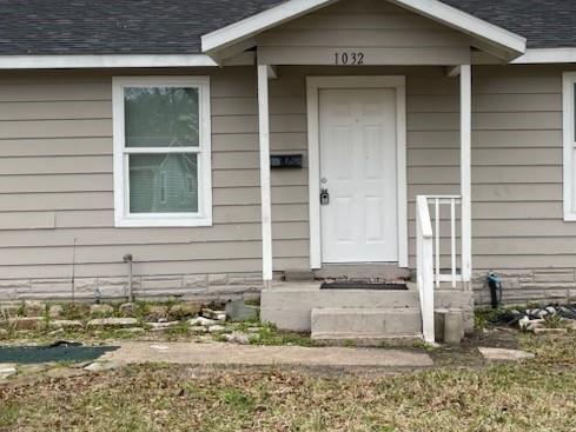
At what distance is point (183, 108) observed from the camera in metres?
9.00

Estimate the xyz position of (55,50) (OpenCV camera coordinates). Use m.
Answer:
(-2.30, -1.66, 8.69)

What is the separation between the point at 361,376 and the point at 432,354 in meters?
0.97

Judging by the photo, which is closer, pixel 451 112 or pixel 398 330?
pixel 398 330

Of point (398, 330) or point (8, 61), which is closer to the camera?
point (398, 330)

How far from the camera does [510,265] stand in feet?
28.9

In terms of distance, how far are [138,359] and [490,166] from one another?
4.17 meters

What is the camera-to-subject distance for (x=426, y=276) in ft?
23.9

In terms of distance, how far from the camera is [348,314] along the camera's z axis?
24.3ft

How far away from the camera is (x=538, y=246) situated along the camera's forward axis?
28.8 feet

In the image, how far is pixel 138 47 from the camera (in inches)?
344

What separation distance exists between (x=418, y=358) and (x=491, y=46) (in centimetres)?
307

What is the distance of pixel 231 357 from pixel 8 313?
314cm

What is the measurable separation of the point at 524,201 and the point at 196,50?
3.72 m

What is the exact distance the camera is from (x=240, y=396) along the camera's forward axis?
5.50 meters

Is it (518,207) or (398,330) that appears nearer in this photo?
(398,330)

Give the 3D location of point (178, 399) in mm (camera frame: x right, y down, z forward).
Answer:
(-675, 1144, 5445)

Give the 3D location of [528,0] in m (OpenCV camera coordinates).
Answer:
(2.90, -2.60, 10.04)

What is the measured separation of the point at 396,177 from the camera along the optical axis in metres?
8.84

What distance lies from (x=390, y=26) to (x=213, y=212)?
2674mm

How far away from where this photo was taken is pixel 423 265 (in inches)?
291
